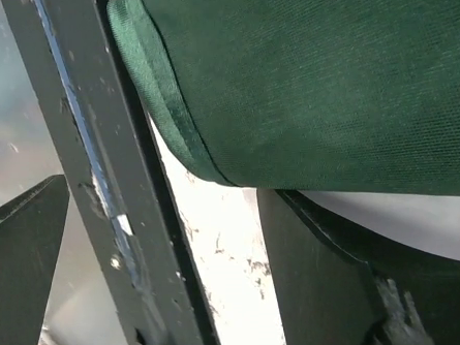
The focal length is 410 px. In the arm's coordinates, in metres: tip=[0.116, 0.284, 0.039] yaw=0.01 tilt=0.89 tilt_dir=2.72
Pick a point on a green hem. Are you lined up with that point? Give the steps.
Green hem: pixel (145, 54)
Going straight down, the gripper lands at: (219, 153)
Gap right in the image ~ -0.007 m
Gap up in the image ~ 0.048 m
Image right, in the arm's axes = (cos(yaw), sin(yaw)) = (cos(0.01), sin(0.01)) = (1.000, 0.010)
Image up, in the arm's axes = (-sin(yaw), cos(yaw)) = (-0.010, 1.000)
Move = gap right * image right + gap up * image up = -0.007 * (1.000, 0.010) + 0.048 * (-0.010, 1.000) = (-0.007, 0.048) m
Target = tip + move = (0.116, 0.284) + (-0.007, 0.048) = (0.109, 0.332) m
Length of the move = sqrt((-0.007)**2 + 0.048**2) = 0.049 m
Lined up (within 0.02 m)? 0.049 >= 0.02, so no
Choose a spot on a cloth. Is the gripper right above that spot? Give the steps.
Cloth: pixel (312, 43)
Going straight down, the gripper lands at: (219, 153)
Gap right in the image ~ 0.048 m
Gap up in the image ~ 0.064 m
Image right, in the arm's axes = (cos(yaw), sin(yaw)) = (cos(0.01), sin(0.01)) = (1.000, 0.010)
Image up, in the arm's axes = (-sin(yaw), cos(yaw)) = (-0.010, 1.000)
Move = gap right * image right + gap up * image up = 0.048 * (1.000, 0.010) + 0.064 * (-0.010, 1.000) = (0.047, 0.064) m
Target = tip + move = (0.116, 0.284) + (0.047, 0.064) = (0.163, 0.348) m
Length of the move = sqrt(0.047**2 + 0.064**2) = 0.079 m
Lined up (within 0.02 m)? 0.079 >= 0.02, so no
